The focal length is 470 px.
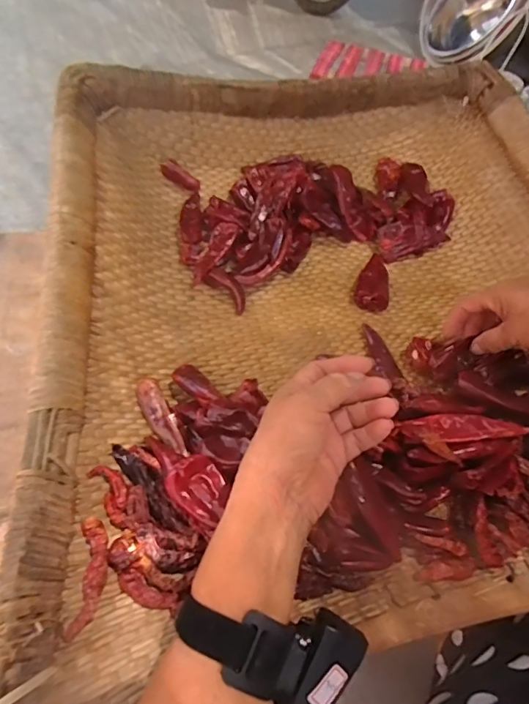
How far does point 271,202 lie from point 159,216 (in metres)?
0.136

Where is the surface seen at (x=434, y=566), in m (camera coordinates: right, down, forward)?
(0.125, 0.157, 0.348)

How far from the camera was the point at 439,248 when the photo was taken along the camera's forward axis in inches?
23.85

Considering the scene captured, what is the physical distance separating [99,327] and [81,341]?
4.1 cm

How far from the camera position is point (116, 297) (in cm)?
46.9

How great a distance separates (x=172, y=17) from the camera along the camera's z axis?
208.8cm

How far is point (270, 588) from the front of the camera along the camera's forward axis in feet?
0.864

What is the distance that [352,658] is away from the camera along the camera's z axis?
27.2cm

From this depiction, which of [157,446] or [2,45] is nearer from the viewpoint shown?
[157,446]

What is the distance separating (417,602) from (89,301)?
36.1 cm

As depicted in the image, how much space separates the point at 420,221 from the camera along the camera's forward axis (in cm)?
59.0

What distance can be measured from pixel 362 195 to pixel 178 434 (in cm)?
38.6

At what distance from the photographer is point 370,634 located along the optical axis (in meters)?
0.317

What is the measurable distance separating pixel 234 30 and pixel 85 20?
25.10 inches

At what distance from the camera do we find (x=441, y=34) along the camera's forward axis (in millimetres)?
1877

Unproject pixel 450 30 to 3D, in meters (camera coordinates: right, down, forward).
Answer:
(0.724, -1.255, 1.849)

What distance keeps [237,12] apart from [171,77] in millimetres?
2041

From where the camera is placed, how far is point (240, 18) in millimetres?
2123

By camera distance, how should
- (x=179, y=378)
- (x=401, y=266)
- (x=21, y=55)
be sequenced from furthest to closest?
(x=21, y=55) > (x=401, y=266) > (x=179, y=378)

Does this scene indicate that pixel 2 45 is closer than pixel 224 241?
No

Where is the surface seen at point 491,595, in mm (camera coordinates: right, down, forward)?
(165, 177, 344)

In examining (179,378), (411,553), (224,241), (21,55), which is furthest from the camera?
(21,55)

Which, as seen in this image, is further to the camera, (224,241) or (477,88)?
(477,88)
